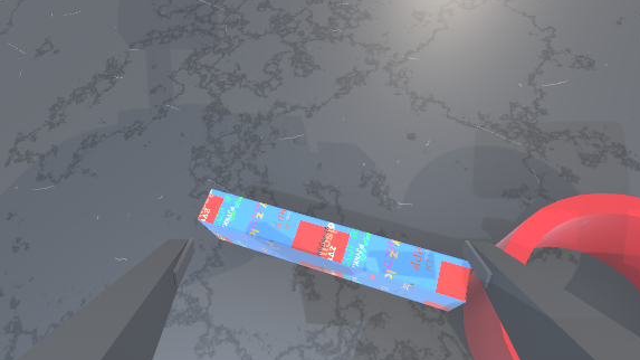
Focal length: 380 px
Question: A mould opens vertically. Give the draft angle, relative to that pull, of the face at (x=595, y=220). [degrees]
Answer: 0

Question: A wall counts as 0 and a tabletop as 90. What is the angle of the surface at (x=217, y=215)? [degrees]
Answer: 90

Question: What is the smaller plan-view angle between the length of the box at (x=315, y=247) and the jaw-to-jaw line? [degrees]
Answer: 19

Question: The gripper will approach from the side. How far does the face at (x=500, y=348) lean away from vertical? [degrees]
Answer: 0

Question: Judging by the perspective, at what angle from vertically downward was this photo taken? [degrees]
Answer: 26

